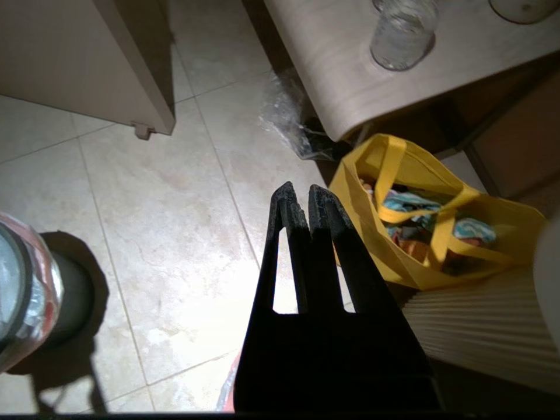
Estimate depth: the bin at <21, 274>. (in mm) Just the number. 566
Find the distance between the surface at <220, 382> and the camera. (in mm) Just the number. 776
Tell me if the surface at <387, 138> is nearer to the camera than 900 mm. Yes
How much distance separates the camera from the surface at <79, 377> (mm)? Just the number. 778
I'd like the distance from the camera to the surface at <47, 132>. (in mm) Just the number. 926
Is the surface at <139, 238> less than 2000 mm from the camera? Yes
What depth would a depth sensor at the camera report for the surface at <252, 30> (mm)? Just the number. 1009
